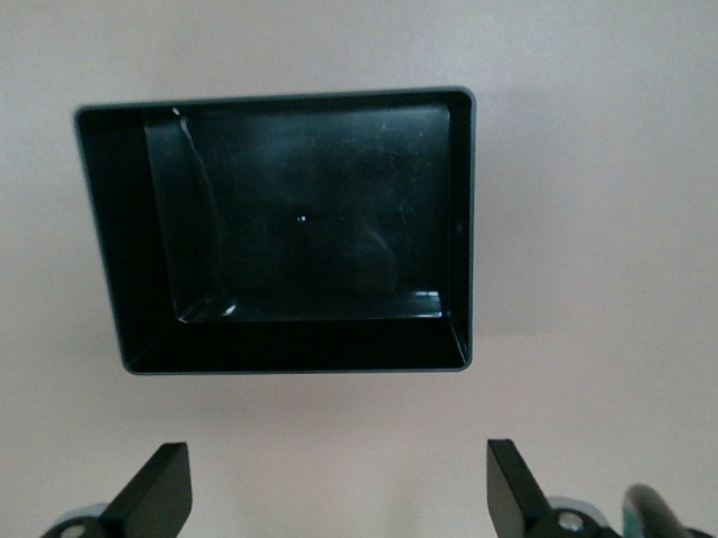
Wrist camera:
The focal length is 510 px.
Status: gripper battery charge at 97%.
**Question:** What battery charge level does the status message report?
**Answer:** 97%.

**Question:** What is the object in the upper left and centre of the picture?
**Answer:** It is an empty black rectangular tray with raised sides.

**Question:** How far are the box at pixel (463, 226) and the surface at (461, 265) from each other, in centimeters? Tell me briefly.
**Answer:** About 3.7cm apart.

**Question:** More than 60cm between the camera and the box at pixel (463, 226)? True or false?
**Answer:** False.

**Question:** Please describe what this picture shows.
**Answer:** The picture shows an empty black rectangular tray on a plain pale surface, with two dark gripper fingers visible along the bottom edge.

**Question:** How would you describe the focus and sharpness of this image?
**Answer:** Slightly soft and grainy.

